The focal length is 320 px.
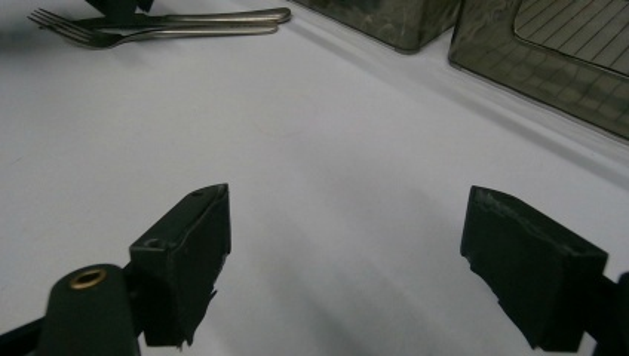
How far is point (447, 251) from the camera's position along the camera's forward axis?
137 millimetres

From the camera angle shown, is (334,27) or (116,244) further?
(334,27)

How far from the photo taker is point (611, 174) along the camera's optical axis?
0.499 feet

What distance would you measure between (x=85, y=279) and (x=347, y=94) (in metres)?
0.173

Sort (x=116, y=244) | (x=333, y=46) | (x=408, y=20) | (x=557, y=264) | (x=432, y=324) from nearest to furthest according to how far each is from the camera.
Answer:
(x=557, y=264) < (x=432, y=324) < (x=116, y=244) < (x=408, y=20) < (x=333, y=46)

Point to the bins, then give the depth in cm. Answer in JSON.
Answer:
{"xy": [534, 60], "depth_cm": 17.3}

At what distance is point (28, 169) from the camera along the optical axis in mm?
189

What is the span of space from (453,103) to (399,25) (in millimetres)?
66

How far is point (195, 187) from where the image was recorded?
170 millimetres

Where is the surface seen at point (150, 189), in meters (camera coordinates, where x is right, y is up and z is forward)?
(-0.087, -0.006, 0.172)

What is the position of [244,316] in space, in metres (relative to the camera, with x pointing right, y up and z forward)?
(-0.028, -0.055, 0.128)

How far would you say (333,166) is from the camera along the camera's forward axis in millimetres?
170

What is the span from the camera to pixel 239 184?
6.62 inches

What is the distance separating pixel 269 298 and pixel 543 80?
18.3cm

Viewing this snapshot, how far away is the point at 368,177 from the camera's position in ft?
0.538

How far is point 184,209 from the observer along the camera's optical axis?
0.079 m

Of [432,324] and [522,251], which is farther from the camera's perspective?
[432,324]

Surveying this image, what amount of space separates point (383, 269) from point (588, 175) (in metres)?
0.111
